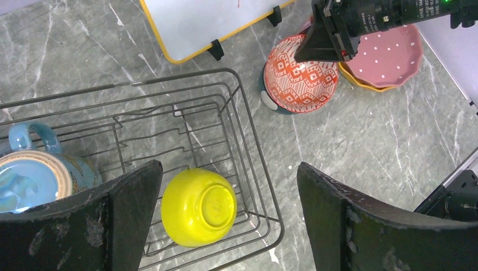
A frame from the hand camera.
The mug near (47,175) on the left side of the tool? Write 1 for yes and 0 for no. 1
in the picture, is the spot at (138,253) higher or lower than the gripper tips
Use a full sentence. The spot at (138,253) is lower in the picture.
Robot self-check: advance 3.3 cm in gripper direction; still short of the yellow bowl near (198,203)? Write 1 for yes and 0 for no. 1
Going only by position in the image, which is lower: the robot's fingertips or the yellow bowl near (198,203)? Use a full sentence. In the image, the yellow bowl near (198,203) appears lower than the robot's fingertips.
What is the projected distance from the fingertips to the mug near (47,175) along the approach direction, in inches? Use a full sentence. The gripper's remaining advance to be level with the mug near (47,175) is 1.7 in.
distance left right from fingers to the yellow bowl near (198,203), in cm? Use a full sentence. In the left-right direction, the yellow bowl near (198,203) is displaced from the claw by 4.5 cm left.
